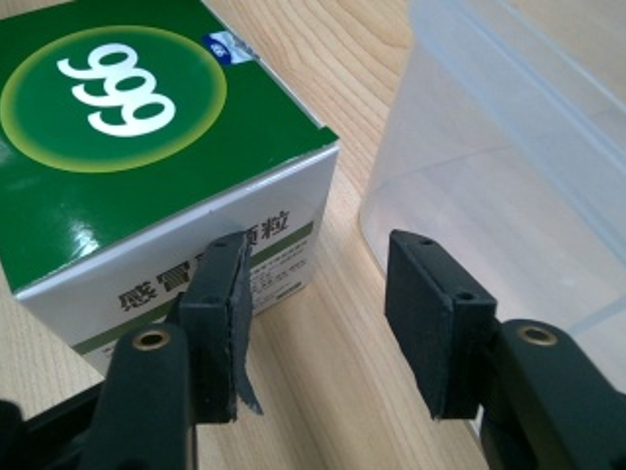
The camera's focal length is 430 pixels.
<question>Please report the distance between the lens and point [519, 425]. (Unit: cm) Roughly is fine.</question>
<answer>7 cm.</answer>
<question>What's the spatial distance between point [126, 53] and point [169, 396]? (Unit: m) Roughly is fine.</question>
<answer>0.10 m.</answer>
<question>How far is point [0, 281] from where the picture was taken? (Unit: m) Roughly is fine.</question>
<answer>0.15 m.</answer>
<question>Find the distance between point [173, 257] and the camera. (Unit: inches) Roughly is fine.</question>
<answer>3 in.</answer>
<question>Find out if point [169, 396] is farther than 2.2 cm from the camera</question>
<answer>Yes.</answer>
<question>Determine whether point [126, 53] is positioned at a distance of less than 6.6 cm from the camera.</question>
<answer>No.</answer>
